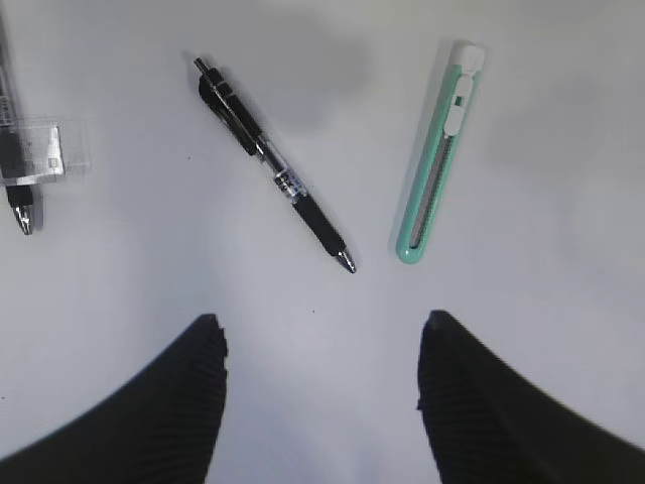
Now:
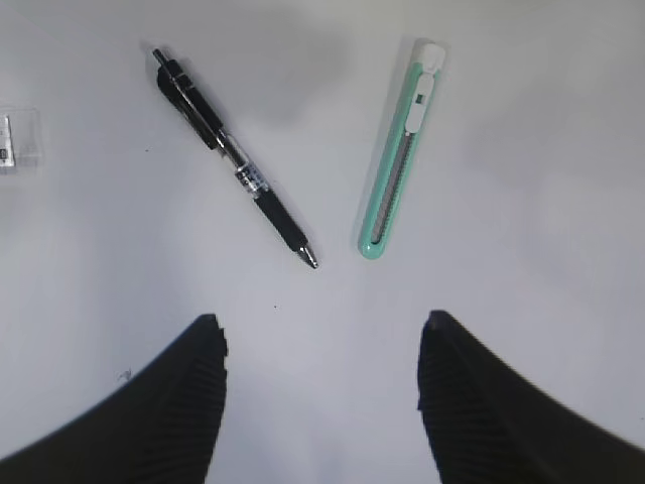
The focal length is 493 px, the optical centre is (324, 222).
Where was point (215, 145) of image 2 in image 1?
[254, 152]
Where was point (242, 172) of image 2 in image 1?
[281, 178]
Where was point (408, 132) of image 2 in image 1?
[447, 135]
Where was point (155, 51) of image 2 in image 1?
[197, 60]
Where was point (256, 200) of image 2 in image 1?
[294, 205]
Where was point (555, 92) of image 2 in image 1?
[599, 91]
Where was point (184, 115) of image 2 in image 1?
[225, 122]
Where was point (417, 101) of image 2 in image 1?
[456, 103]
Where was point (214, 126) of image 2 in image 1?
[253, 133]
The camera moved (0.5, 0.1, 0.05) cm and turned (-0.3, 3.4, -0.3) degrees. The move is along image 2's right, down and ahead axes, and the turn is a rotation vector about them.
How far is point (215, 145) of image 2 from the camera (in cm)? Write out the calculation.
Same point in image 1: (254, 152)
Lens distortion: small
Without the rotation = (254, 152) rotated by (0.3, -3.4, 0.3) degrees = (224, 148)
Disparity in x = 224 − 215 = 9 px, too small to triangulate
Estimated depth ≈ 27.0 cm
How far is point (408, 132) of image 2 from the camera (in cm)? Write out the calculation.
Same point in image 1: (447, 135)
Lens distortion: small
Without the rotation = (447, 135) rotated by (0.3, -3.4, 0.3) degrees = (417, 134)
Disparity in x = 417 − 408 = 9 px, too small to triangulate
Estimated depth ≈ 28.4 cm
